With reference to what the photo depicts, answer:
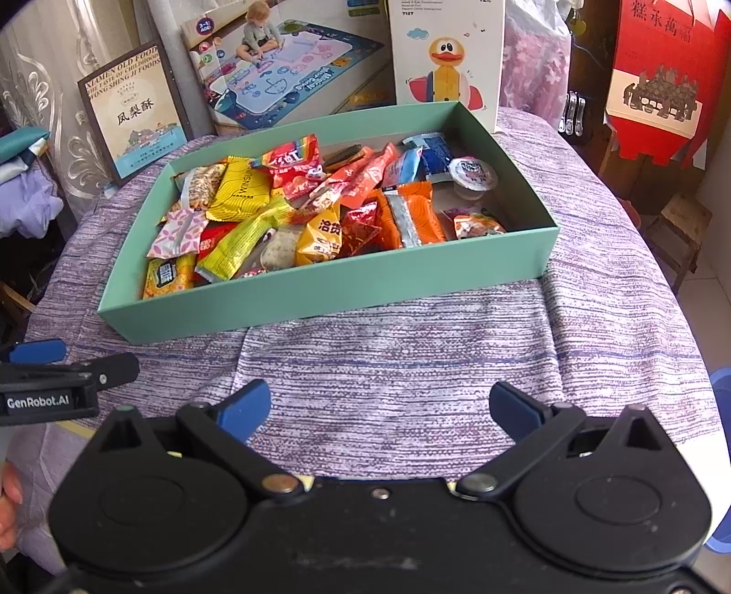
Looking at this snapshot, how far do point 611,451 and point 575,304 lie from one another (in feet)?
0.704

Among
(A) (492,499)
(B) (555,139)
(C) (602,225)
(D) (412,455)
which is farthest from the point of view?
(B) (555,139)

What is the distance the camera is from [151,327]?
24.0 cm

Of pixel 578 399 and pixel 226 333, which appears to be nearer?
pixel 578 399

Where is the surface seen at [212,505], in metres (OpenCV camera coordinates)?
(-0.028, 0.035, 0.045)

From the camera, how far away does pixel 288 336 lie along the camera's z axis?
25.4 centimetres

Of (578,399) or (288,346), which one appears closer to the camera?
(578,399)

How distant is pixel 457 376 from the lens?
22.3 centimetres

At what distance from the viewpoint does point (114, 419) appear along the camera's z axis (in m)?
0.065

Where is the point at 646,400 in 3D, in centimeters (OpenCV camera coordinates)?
(20.6, 7.7, 19.3)

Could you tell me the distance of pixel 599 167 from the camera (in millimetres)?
657

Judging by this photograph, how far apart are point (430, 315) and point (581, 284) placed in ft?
0.450

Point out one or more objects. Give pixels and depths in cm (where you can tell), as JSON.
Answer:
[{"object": "long yellow-green bar", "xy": [241, 241], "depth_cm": 27.0}, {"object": "orange pack", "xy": [413, 214], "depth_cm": 28.0}, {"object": "jelly cup", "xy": [473, 173], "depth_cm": 30.1}, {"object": "red gift bag", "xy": [662, 77]}, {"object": "duck toy box", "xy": [445, 60], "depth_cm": 33.5}, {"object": "green box", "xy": [319, 292], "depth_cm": 23.7}]

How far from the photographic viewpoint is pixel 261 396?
4.45 inches

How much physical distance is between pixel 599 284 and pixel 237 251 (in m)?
0.318

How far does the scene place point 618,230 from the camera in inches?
12.08

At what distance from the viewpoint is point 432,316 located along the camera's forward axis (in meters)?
0.252

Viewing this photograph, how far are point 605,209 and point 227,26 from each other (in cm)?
56.7
